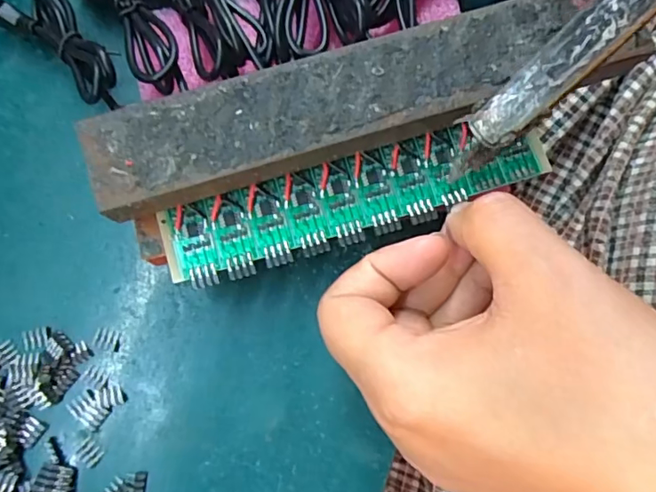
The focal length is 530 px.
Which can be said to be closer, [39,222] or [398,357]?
[398,357]

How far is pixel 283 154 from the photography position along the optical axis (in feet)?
0.558

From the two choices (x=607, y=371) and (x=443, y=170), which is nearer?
(x=607, y=371)

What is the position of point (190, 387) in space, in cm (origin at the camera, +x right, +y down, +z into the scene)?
(-5.3, 5.5, 20.3)

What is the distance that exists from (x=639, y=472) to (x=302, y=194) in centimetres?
12.8

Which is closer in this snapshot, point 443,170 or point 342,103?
point 342,103

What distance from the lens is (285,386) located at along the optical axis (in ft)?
0.667

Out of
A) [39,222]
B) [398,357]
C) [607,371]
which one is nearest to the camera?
[607,371]

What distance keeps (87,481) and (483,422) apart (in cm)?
14.9

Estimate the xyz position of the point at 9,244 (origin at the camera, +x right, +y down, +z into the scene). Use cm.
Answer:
(-12.9, -0.1, 21.3)

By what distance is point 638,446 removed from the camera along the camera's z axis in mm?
115

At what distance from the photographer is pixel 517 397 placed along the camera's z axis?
12.7 cm

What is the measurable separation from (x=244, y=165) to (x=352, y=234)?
0.046m

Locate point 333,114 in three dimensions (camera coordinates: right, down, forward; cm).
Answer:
(0.2, -4.3, 17.1)

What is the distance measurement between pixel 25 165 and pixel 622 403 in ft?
0.751

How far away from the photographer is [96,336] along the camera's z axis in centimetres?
20.7

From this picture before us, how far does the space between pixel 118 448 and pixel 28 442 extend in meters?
0.033

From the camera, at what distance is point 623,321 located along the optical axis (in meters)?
0.125

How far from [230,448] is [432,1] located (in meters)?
0.201

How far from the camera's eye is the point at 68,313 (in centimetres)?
20.8

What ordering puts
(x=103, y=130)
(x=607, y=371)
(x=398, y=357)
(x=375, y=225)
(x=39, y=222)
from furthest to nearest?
(x=39, y=222) > (x=375, y=225) > (x=103, y=130) > (x=398, y=357) > (x=607, y=371)

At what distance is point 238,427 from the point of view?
200mm

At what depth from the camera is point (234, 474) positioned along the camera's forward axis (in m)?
0.196
